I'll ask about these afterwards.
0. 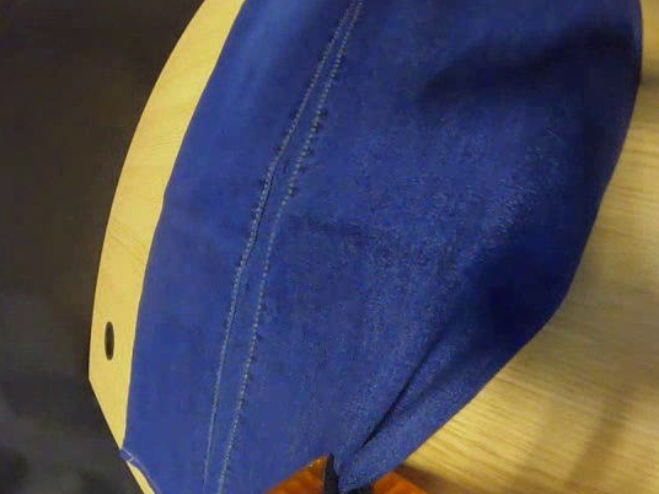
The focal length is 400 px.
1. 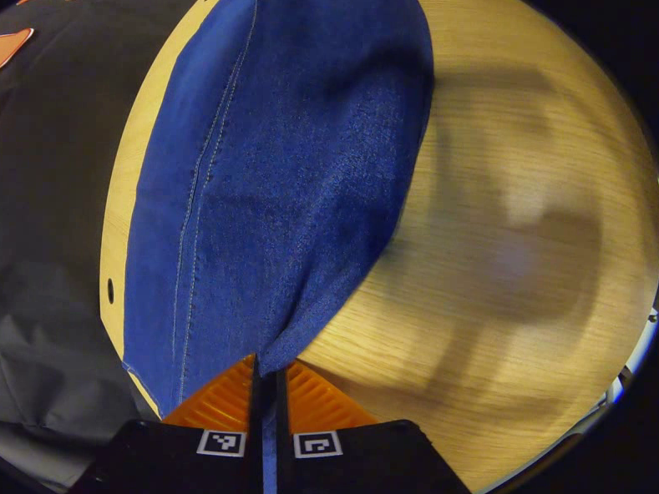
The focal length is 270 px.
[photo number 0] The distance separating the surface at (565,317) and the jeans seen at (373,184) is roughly 91 mm.
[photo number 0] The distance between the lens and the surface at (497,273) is 112 mm.
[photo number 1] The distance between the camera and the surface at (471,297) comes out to 102 mm.
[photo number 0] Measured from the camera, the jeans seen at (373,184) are 154 mm away.
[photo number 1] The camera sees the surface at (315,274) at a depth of 128 mm.
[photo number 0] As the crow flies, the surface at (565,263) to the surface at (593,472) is 75 mm.
